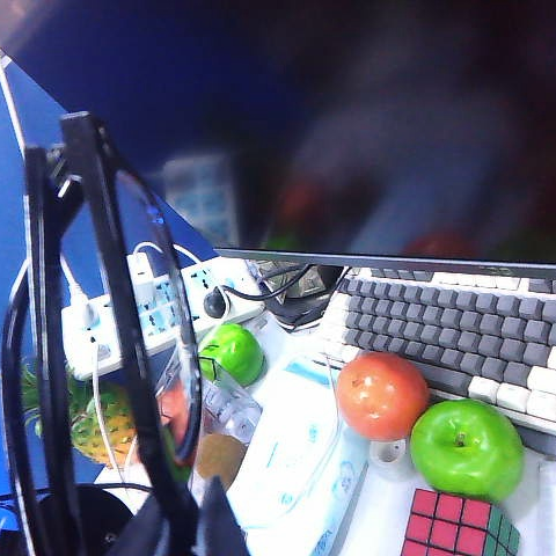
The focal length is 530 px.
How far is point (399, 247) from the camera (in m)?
0.363
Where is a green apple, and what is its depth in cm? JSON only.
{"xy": [466, 445], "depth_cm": 39.5}
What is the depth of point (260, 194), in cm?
39.3
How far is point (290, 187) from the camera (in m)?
0.361
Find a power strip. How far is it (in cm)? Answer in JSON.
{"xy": [89, 346], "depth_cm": 66.6}
